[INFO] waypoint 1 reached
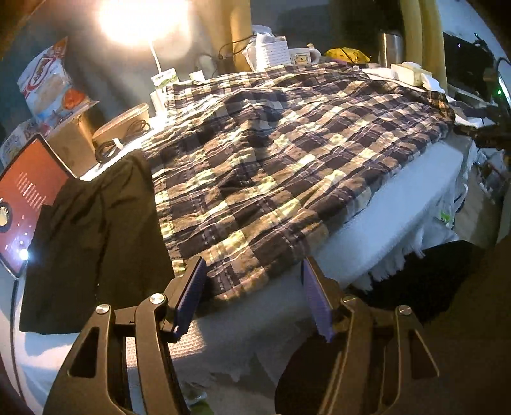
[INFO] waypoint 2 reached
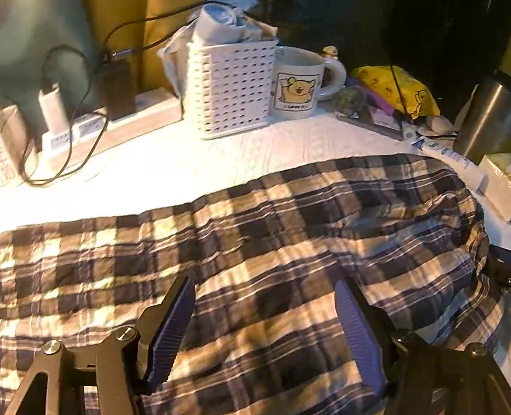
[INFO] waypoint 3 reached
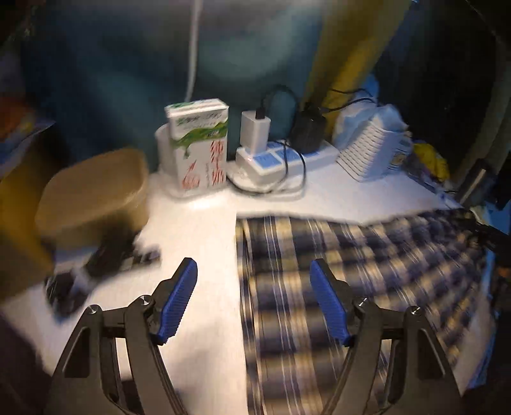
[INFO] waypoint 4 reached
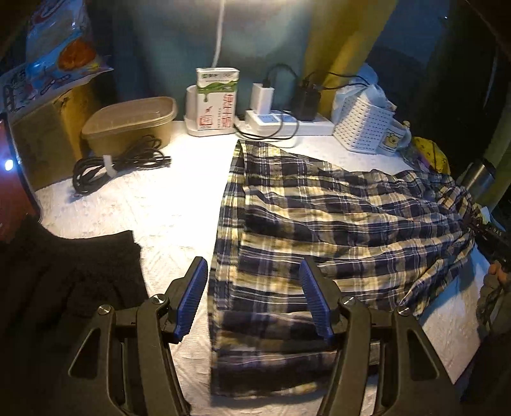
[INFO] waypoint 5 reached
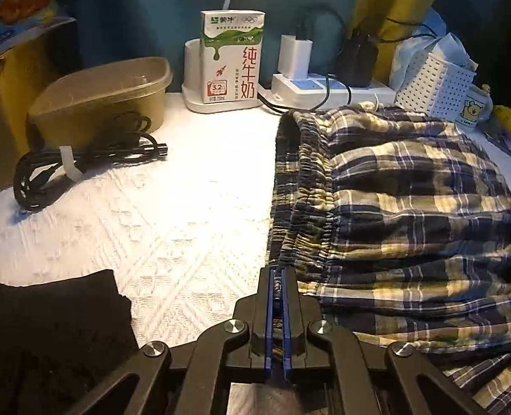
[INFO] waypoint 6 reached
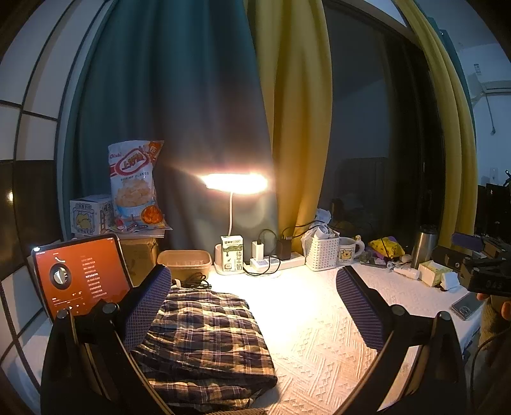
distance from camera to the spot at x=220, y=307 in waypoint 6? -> roughly 36.7 centimeters
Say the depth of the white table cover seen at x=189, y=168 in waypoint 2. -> roughly 27.0 centimeters
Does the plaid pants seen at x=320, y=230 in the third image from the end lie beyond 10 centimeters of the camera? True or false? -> true
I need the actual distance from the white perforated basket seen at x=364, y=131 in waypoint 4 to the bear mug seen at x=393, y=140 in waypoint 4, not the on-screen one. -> roughly 11.1 centimeters
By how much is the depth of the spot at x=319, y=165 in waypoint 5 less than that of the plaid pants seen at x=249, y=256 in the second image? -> 3.2 centimeters
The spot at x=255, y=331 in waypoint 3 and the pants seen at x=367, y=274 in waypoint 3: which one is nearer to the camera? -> the spot at x=255, y=331 in waypoint 3
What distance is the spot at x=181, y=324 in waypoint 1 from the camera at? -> roughly 6.7 centimeters
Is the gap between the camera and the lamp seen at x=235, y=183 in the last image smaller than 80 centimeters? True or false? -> true
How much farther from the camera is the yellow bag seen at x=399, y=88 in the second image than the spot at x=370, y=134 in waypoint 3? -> 8.1 centimeters
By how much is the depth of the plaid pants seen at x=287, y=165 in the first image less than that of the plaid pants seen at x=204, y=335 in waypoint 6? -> 9.0 centimeters
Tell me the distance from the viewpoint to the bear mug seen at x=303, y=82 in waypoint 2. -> roughly 31.0 centimeters
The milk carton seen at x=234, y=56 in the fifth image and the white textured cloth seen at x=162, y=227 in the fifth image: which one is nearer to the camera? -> the white textured cloth
